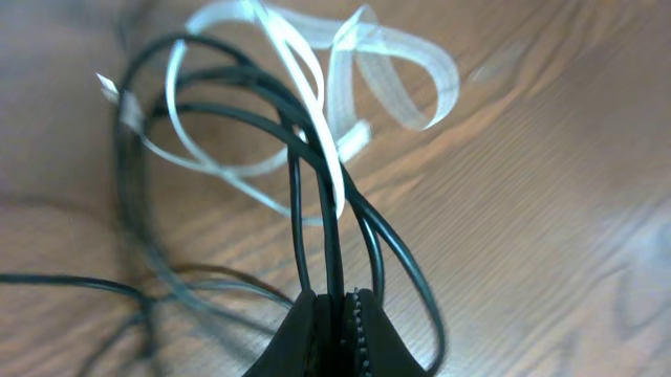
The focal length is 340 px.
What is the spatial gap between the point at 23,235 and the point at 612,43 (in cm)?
55.2

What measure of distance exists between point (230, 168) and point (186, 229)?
52 millimetres

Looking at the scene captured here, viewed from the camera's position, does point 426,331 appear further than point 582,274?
No

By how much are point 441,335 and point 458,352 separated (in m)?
0.02

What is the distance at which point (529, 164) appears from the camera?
0.31 m

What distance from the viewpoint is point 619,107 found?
35.0 cm

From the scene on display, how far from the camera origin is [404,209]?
0.888 ft

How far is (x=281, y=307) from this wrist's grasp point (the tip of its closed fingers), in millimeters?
152

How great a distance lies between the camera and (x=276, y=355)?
6.1 centimetres

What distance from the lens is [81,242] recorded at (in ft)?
0.70

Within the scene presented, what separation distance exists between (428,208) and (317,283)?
0.350 feet

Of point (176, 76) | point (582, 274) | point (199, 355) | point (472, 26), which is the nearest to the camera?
point (199, 355)

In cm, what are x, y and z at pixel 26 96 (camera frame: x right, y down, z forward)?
(-20.7, -6.2, 22.4)

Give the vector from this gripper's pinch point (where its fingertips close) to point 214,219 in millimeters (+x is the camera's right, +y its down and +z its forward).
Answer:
(-85, -13, 141)

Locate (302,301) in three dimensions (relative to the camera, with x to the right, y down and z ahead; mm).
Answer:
(-9, 27, 84)

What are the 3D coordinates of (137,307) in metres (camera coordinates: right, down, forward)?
(-0.127, 0.075, 0.215)

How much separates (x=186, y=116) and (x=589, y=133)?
1.212ft

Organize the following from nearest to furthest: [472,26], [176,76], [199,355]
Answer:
[199,355] < [176,76] < [472,26]

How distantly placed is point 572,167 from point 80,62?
0.42 meters

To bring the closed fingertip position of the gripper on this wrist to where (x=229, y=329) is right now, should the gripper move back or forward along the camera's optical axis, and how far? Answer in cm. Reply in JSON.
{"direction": "forward", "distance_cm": 12.9}

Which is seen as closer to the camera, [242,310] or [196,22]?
[242,310]

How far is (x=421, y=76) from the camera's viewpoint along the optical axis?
0.30m

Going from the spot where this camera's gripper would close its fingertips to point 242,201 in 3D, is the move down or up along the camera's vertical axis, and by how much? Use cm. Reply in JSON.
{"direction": "up", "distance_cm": 2.5}

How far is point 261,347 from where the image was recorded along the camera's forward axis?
22.7 centimetres

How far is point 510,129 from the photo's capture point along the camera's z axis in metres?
0.31

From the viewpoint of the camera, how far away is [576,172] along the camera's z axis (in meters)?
0.32
